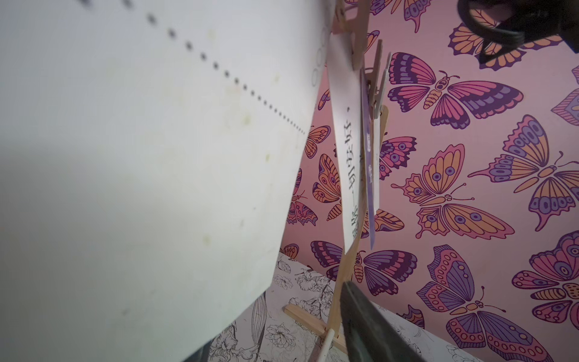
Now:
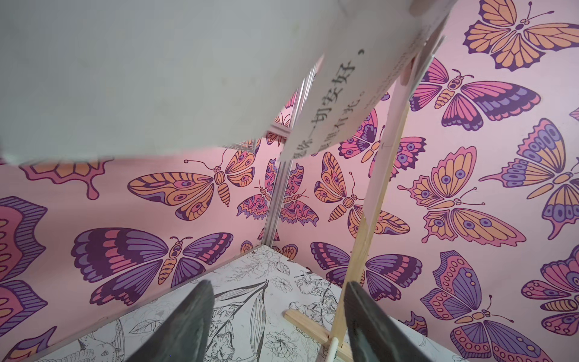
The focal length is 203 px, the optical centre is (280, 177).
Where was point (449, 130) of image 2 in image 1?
[438, 129]
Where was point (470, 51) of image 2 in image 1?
[455, 52]
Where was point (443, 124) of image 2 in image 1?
[432, 123]
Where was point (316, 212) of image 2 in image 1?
[314, 212]
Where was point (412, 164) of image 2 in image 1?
[404, 163]
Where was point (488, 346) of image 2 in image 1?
[482, 336]
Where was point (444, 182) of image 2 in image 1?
[434, 180]
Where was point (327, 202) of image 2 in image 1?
[325, 202]
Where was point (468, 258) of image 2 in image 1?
[460, 252]
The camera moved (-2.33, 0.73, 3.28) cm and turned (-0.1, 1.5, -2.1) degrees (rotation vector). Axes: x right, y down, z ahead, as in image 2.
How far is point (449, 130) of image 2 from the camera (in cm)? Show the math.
In image 1: (438, 129)
Lens distortion: small
Corrected for the turn = (438, 129) rotated by (0.1, -1.5, 2.1) degrees = (431, 135)
Parallax in x = 431 − 449 = -18 px
Pixels from centre = 431 − 280 = 151 px
Depth = (focal length × move right − pixels from centre × move ahead) / parallax = (203 × (-2.33) − 151 × 3.28) / (-18) = (-472.99 − 495.28) / (-18) = -968.27 / (-18) = 53.8 cm
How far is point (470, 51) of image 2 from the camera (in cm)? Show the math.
In image 1: (455, 52)
Lens distortion: small, but non-square pixels can throw off triangulation
Depth by eye ≈ 52.4 cm
